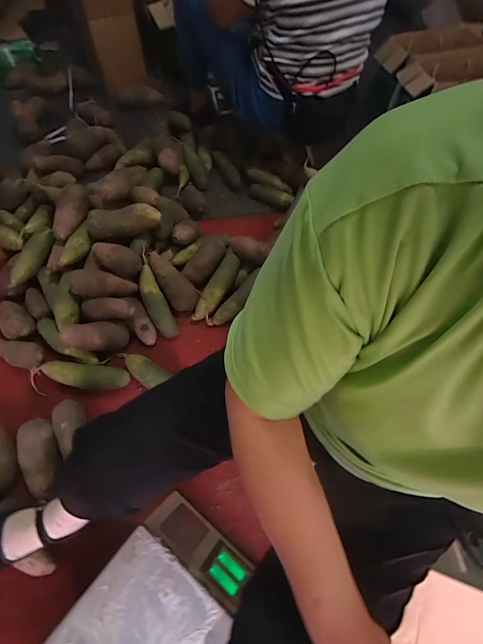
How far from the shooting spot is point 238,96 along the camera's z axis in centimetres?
102.2

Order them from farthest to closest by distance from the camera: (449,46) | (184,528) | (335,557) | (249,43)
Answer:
1. (449,46)
2. (249,43)
3. (184,528)
4. (335,557)

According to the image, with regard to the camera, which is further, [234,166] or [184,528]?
[234,166]

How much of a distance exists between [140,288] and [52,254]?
25.5 cm

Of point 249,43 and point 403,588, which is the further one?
point 249,43

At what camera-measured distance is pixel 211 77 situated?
51.07 inches

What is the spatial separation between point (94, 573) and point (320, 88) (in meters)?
1.26

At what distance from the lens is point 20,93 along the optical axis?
1477 mm

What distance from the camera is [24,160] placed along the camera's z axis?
116.4 centimetres

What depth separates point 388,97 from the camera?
1224 millimetres

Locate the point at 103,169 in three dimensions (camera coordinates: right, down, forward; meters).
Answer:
(-0.534, -0.591, 1.240)

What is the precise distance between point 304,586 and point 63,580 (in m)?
0.61

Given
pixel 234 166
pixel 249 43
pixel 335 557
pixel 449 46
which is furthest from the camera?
pixel 449 46

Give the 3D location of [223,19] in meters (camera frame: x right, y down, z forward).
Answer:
(-0.044, -0.763, 0.808)

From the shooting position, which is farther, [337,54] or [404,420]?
[337,54]

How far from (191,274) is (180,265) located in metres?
0.06

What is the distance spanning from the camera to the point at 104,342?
0.78 meters

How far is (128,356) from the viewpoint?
836 mm

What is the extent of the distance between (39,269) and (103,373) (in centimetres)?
38.5

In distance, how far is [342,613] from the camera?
8.65 inches

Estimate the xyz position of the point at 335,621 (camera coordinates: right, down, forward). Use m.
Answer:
(0.063, 0.203, 0.217)

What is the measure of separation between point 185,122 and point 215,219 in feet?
1.58

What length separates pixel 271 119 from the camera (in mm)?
1005
